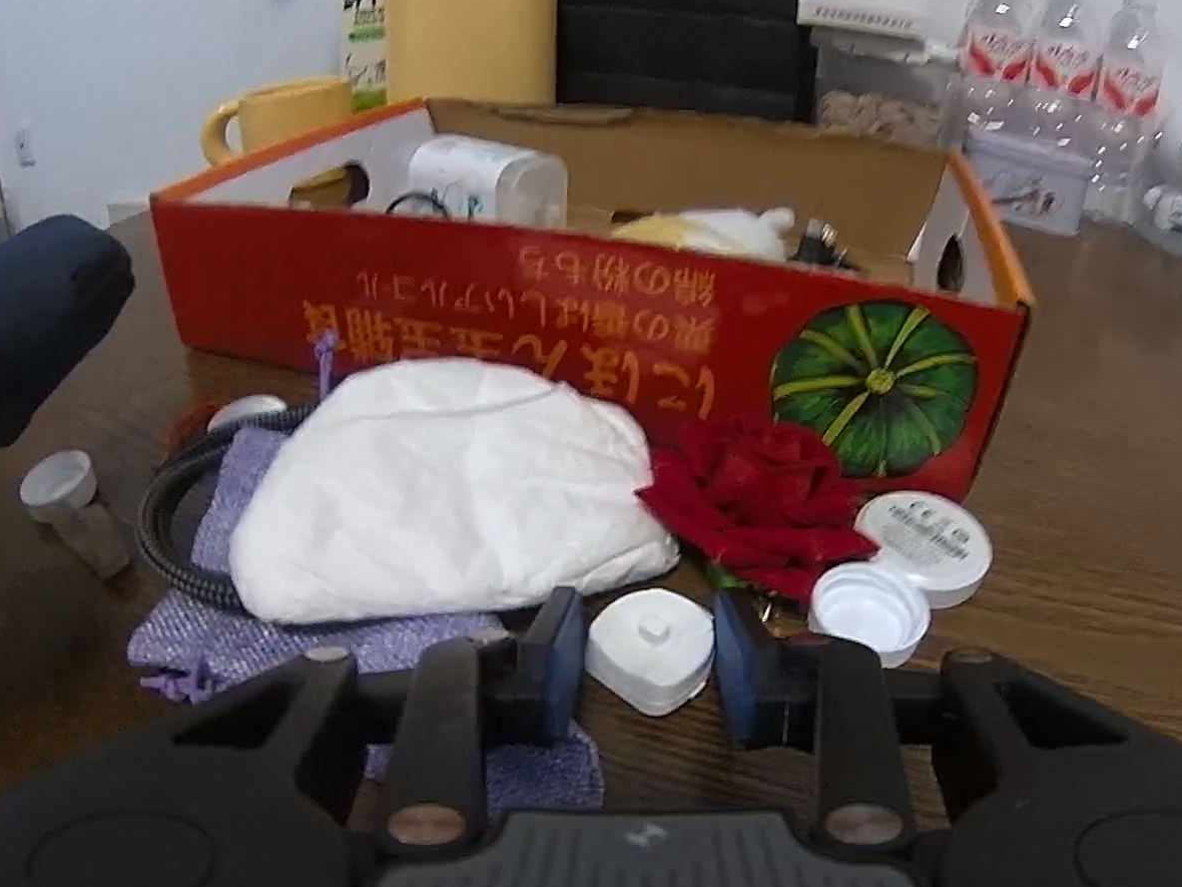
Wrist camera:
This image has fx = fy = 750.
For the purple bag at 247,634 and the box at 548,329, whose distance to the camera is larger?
the box
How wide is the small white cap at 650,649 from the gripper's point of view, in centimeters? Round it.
3 centimeters
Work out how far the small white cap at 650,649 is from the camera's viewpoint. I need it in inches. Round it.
6 inches
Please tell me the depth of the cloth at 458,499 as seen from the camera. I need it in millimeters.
170 millimeters
